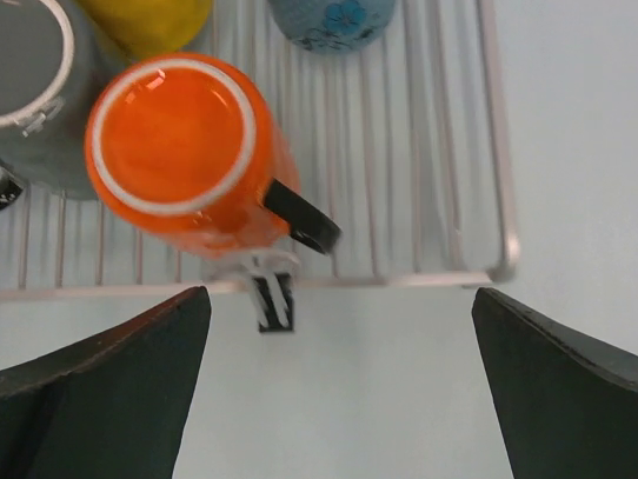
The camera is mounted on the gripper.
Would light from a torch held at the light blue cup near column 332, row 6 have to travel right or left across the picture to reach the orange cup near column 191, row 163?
Left
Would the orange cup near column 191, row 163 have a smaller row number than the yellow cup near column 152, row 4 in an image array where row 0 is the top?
No
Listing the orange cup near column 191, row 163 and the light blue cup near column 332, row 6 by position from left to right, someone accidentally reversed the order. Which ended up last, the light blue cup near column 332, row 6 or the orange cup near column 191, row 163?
The orange cup
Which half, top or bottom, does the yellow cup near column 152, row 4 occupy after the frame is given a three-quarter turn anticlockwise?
Top
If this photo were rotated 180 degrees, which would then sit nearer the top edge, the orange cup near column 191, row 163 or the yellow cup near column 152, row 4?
The orange cup
